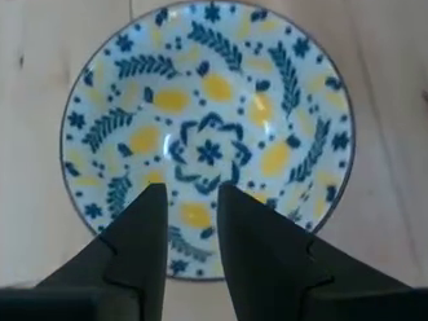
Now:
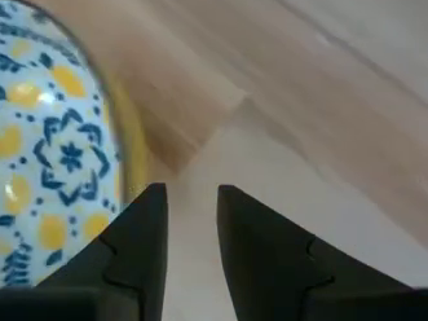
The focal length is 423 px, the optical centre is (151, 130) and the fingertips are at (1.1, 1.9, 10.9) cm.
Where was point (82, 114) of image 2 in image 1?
[223, 117]
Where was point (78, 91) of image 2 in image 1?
[224, 96]
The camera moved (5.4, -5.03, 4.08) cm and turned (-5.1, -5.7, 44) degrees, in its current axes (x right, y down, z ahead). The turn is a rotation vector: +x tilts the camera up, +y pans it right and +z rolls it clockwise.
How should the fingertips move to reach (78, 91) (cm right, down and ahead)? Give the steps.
Match in image 1: (224, 96)
Lens distortion: small
With the camera's turn undone = (224, 96) rotated by (5.1, 5.7, -44) degrees = (206, 2)
Disparity in x = 206 - 78 = 128 px
Pixels from centre = 206 - 151 = 55 px
Depth = (focal length × move right - pixels from centre × move ahead) / disparity = (423 × 5.4 - 55 × 4.08) / 128 = (2284.2 - 224.4) / 128 = 2059.8 / 128 = 16.1 cm
Right of the camera = (x - centre x) × depth / focal length = (78 - 151) × 16.1 / 423 = -2.8 cm
Down from the camera = (y - centre y) × depth / focal length = (91 - 130) × 16.1 / 423 = -1.5 cm
Offset = (right, down, depth) - fingertips = (-2.8, -1.5, 16.1) - (1.1, 1.9, 10.9) = (-3.9, -3.4, 5.2) cm
Between the fingers? no
